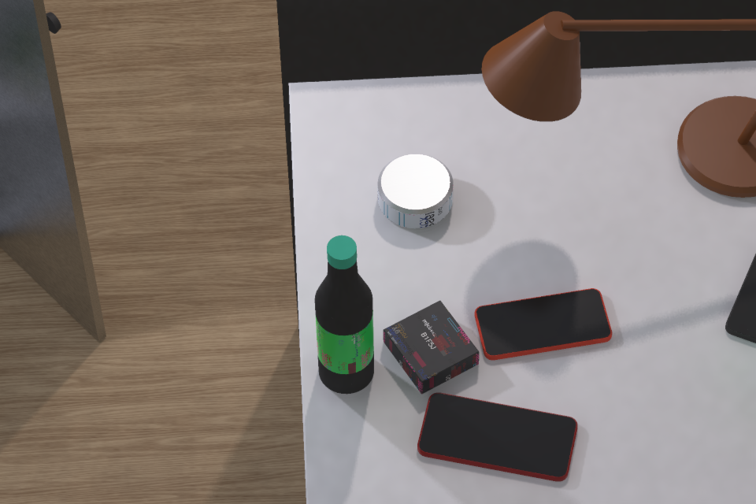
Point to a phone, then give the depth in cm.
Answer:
(498,436), 255.3 cm

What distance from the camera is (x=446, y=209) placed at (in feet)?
8.900

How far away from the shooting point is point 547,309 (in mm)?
2644

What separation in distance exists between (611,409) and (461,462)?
17.5 centimetres

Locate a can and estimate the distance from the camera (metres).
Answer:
(415,190), 2.704 metres

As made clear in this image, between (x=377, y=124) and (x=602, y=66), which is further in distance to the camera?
(x=602, y=66)

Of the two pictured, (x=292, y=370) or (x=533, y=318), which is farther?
(x=292, y=370)

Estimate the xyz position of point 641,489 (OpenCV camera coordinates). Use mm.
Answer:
(274, 247, 2524)

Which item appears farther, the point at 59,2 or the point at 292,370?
the point at 59,2

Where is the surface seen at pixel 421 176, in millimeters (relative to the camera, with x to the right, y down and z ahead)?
(49, -84, 2715)

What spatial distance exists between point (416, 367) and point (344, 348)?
10.1 cm

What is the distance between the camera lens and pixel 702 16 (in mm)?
2950

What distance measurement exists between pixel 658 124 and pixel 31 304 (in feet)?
3.679

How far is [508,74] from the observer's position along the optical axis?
2564mm

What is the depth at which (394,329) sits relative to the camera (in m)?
2.610

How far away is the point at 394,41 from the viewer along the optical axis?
295.7 centimetres

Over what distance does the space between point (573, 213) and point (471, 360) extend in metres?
0.238

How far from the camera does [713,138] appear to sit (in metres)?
2.764

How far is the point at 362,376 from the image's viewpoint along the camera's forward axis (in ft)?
8.456
